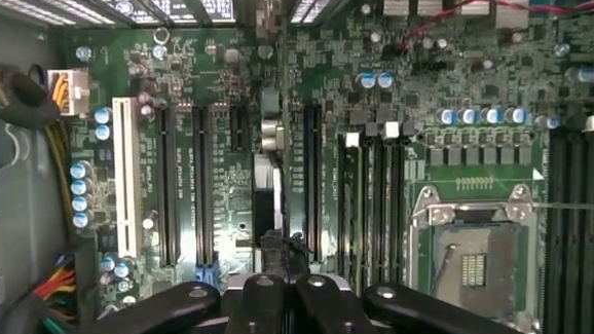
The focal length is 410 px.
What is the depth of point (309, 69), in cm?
22.7
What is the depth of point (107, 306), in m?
0.23
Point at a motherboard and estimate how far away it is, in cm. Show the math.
Position in the image: (407, 150)
Edges: (72, 146), (549, 169)
Size in pixels = √((549 - 72)² + (169 - 146)²) = 478 px
Physical size ≈ 27.4 cm
Depth = focal length × physical size / size in pixels = 410 × 27.4 / 478 = 23.5 cm
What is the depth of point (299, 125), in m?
0.23
